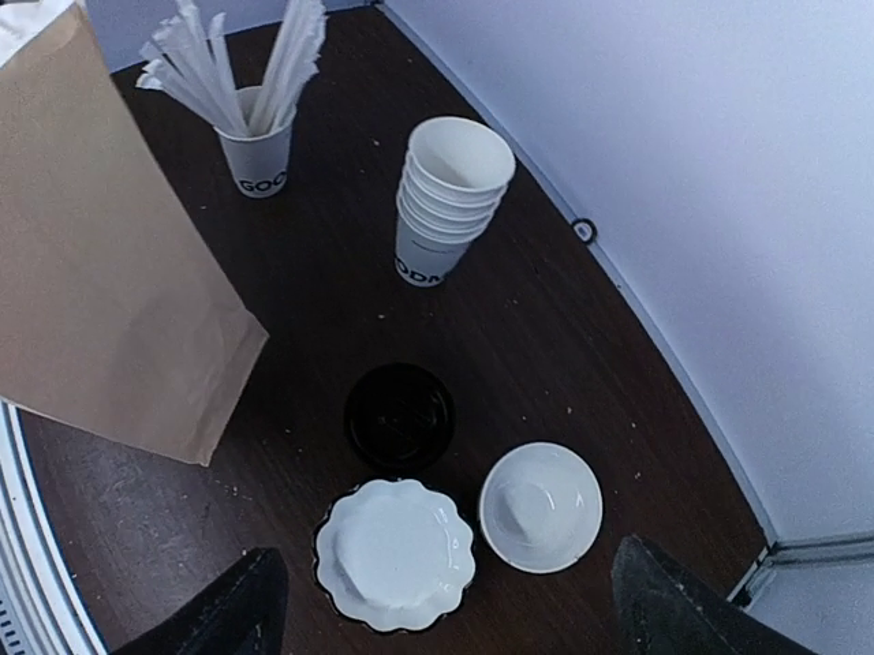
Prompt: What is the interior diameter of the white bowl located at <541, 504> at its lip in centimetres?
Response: 10.5

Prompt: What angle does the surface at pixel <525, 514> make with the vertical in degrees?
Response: 73

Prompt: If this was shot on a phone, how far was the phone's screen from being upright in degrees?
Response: 63

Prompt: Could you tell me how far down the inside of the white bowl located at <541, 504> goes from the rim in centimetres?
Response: 4.9

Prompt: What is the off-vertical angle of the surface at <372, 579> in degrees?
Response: 89

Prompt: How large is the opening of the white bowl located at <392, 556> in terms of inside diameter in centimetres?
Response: 12.5

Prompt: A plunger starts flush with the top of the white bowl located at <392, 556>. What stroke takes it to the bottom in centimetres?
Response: 3.1

